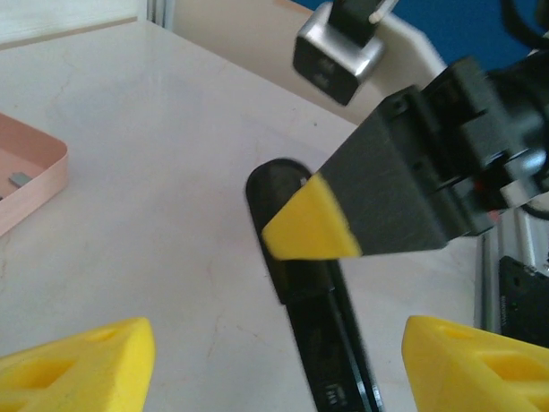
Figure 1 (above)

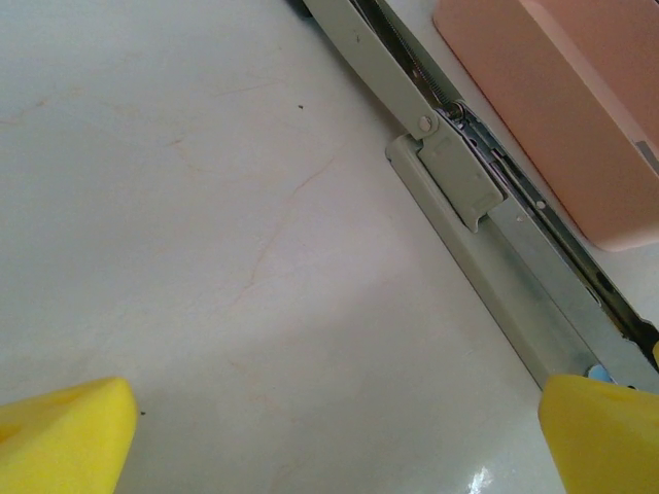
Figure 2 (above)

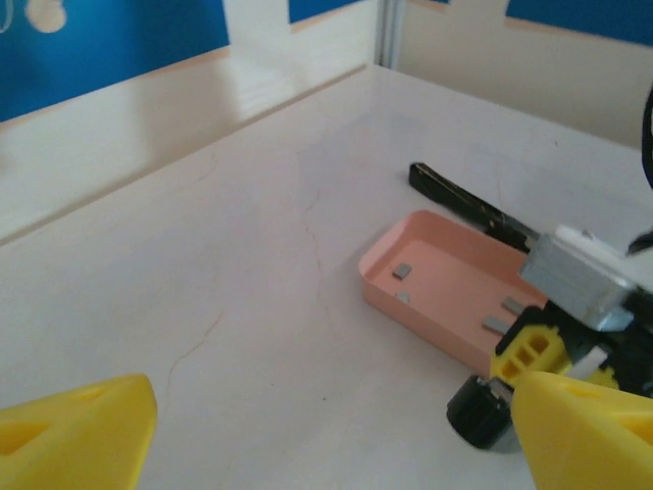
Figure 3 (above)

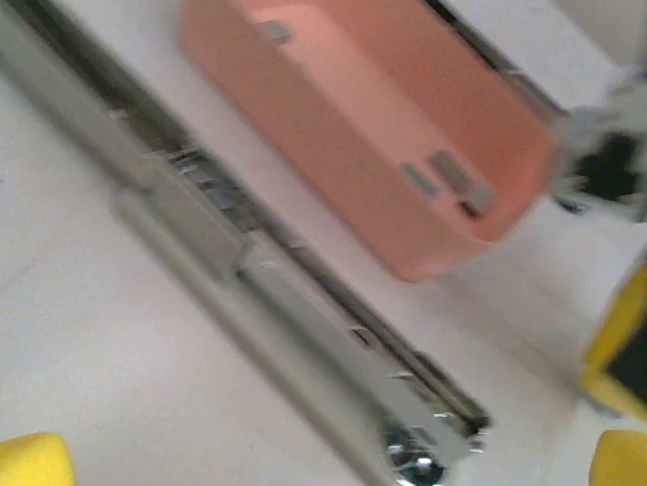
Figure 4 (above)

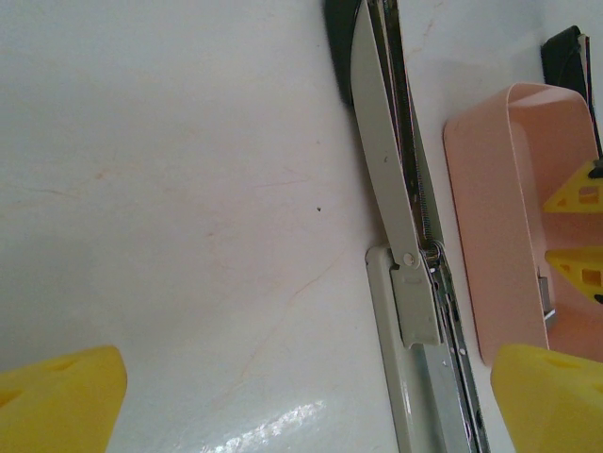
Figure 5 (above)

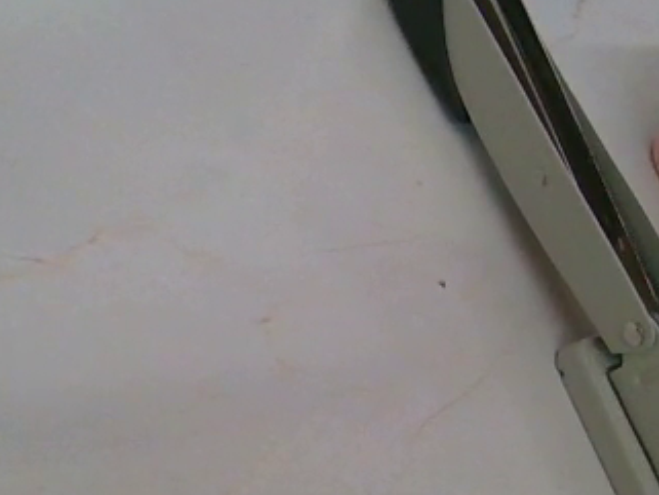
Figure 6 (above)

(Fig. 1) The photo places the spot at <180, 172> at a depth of 41.6cm.
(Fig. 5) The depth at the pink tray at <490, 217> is 21.1cm.
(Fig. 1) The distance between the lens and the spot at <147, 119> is 47.0cm.
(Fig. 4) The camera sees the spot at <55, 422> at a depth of 13.5cm.
